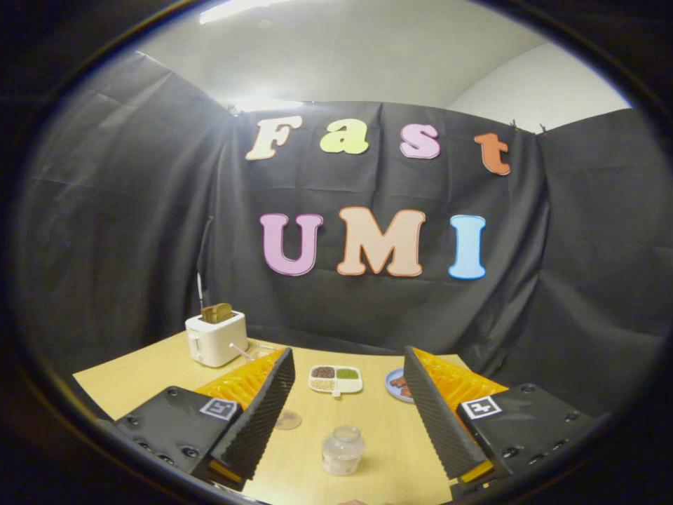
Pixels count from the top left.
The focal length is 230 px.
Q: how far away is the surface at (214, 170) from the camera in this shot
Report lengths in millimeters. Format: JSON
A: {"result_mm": 1094}
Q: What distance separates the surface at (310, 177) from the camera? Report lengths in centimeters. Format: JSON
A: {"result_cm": 99.0}
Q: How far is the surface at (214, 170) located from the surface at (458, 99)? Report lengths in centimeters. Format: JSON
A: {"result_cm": 148.8}
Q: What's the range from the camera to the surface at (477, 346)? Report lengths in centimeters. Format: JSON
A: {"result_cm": 72.3}
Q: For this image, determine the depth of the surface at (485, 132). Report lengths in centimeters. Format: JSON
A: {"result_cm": 81.3}
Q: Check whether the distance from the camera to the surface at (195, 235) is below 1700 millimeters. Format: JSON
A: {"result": true}
